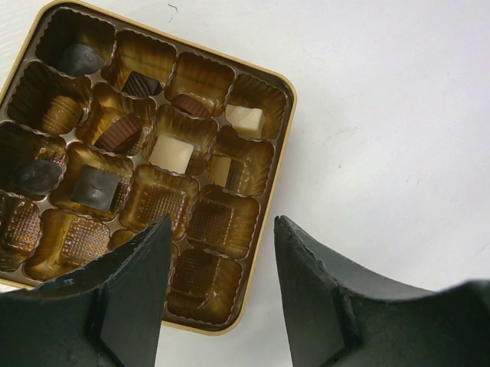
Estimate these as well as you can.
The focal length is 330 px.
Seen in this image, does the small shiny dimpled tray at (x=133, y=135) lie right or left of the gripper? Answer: left
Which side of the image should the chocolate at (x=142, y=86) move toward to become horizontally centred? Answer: right
